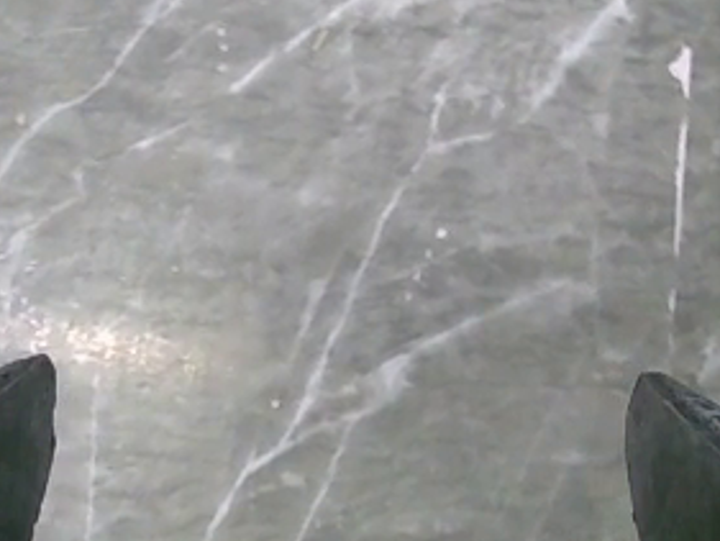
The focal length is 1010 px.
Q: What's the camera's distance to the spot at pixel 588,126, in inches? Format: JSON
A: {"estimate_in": 16.8}
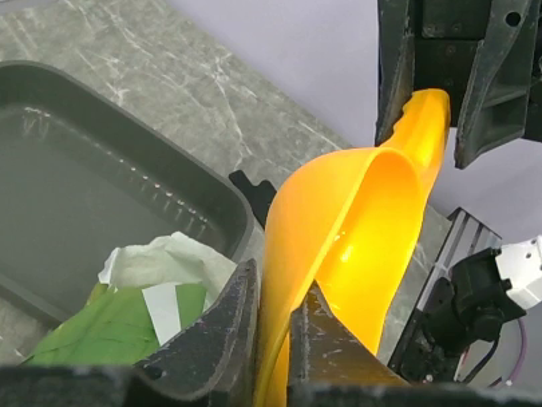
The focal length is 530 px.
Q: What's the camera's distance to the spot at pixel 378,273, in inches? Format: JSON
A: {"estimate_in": 7.5}
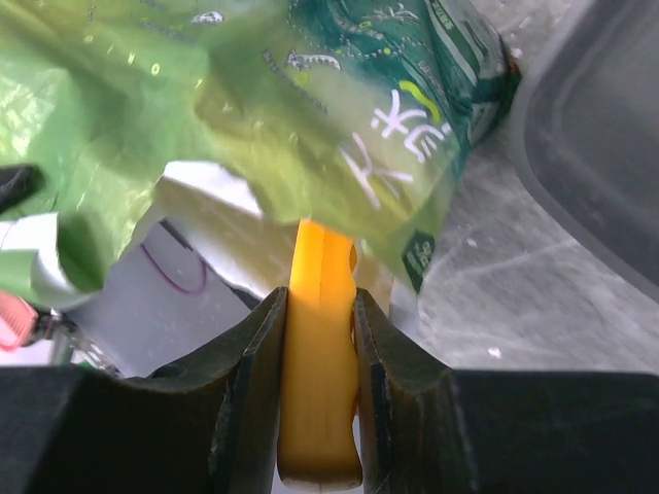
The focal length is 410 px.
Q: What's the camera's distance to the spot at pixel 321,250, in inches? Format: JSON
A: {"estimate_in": 5.4}
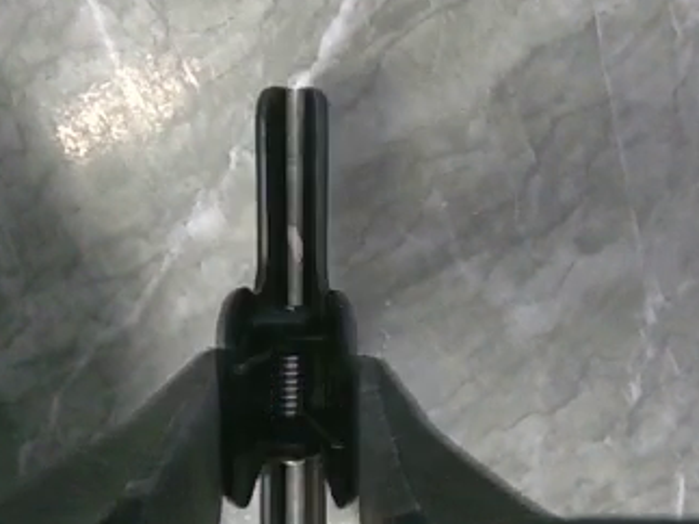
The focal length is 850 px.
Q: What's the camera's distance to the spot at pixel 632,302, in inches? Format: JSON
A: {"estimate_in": 7.1}
